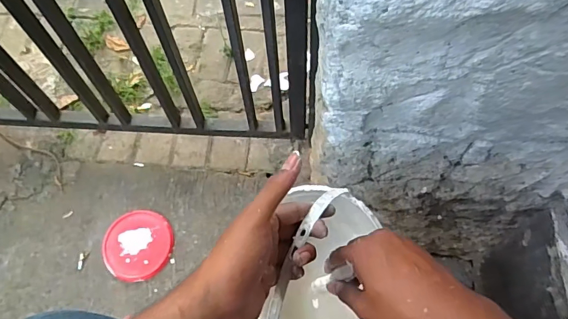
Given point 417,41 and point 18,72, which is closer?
point 417,41

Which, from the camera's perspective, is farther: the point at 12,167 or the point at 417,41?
the point at 12,167

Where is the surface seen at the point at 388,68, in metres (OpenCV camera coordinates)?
(0.114, -0.100, 0.472)

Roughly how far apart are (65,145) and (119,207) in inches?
10.48

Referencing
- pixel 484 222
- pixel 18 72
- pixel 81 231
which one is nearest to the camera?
pixel 484 222

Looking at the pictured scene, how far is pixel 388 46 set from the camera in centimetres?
44.4

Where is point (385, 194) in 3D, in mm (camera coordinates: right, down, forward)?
(182, 63, 778)

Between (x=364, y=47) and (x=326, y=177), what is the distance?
1.130ft

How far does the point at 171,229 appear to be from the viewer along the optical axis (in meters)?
1.17

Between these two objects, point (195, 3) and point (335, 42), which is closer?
point (335, 42)

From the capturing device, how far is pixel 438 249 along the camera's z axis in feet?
3.37

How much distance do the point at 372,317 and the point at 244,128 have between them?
790 millimetres

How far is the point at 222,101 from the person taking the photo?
1.34m

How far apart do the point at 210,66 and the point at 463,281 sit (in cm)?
96.6

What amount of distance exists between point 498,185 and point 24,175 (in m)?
1.22

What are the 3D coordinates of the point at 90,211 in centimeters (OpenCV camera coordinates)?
(-53.9, 14.5, 120.6)

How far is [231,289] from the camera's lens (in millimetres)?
308

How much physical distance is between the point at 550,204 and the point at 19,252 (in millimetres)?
1264

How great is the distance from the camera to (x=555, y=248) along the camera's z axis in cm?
72.3

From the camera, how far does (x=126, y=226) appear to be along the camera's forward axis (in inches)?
45.68

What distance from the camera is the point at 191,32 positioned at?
1.45 metres

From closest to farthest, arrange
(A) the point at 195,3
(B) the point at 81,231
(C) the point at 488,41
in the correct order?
(C) the point at 488,41, (B) the point at 81,231, (A) the point at 195,3

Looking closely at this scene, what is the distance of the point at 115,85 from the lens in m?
1.33
